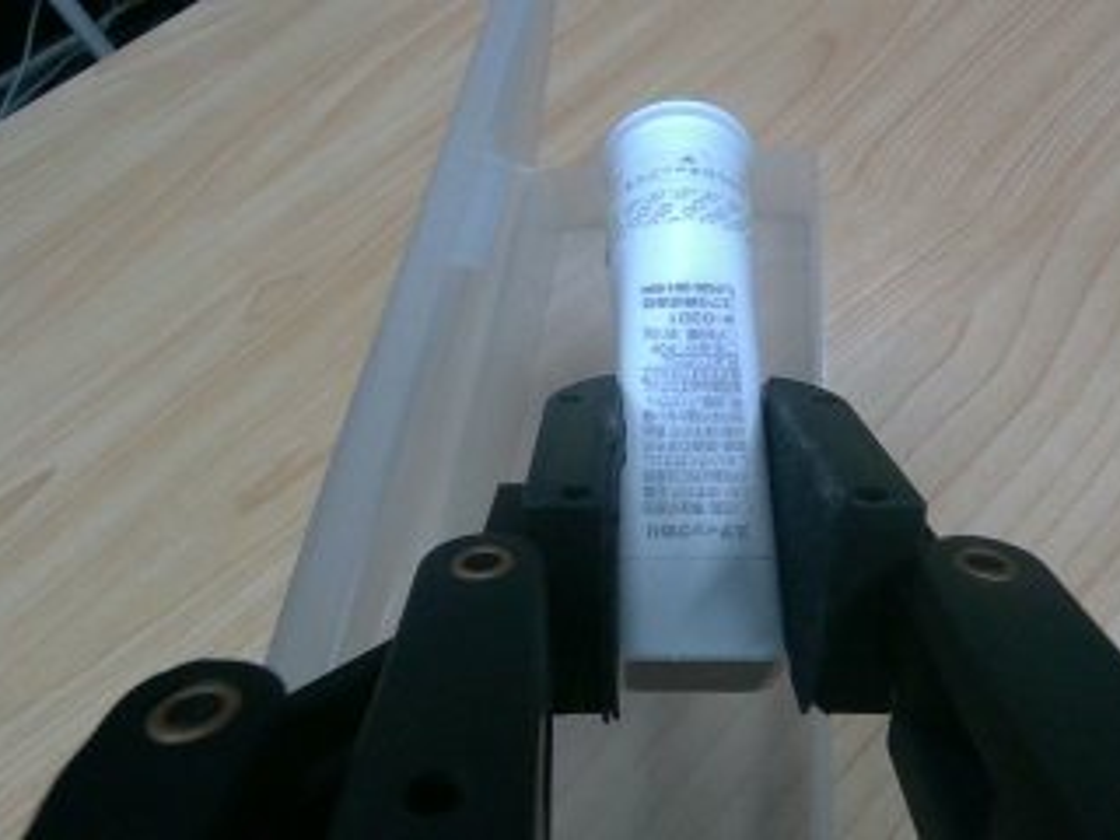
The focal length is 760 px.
**Question:** Looking at the white tube at <684, 334>, how wide is it? (Unit: mm)
**Answer:** 19 millimetres

**Question:** How far is the white tube at <684, 334> from where the picture was taken?
Options: 54 millimetres | 28 millimetres | 104 millimetres
**Answer:** 104 millimetres

